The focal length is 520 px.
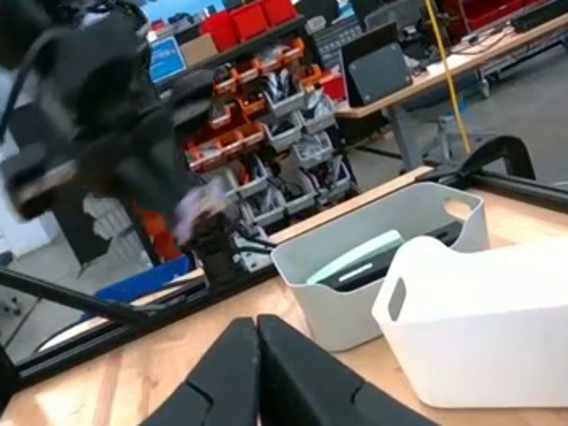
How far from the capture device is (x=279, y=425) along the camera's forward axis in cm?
8.1

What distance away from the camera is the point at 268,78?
240.8cm

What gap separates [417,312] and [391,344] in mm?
82

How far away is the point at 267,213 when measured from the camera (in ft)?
7.783

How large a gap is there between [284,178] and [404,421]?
8.012 feet

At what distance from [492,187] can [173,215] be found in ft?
1.653

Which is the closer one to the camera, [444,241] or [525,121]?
[444,241]

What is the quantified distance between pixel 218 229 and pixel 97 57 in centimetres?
41.0

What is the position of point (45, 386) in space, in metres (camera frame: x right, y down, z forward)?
(-0.339, 0.247, 0.687)

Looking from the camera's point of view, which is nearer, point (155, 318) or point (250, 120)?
point (155, 318)

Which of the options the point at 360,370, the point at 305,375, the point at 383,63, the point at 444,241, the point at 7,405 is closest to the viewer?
the point at 305,375

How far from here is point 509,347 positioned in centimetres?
34.7

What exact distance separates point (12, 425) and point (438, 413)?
0.526m

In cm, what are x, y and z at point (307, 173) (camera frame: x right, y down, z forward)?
(9.7, -18.1, 250.5)

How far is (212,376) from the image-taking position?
0.074 m

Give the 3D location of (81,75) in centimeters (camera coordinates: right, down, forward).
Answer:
(-13.6, -9.3, 33.9)

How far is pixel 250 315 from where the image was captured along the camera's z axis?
0.661 metres

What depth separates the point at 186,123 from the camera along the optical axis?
1.398ft

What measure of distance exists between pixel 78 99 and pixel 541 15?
110.57 inches

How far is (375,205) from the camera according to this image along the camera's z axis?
62.1 centimetres

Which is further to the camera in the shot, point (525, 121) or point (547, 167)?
point (525, 121)

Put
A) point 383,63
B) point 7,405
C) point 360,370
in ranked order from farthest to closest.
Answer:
point 383,63 > point 7,405 > point 360,370

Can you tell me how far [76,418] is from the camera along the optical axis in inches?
22.46
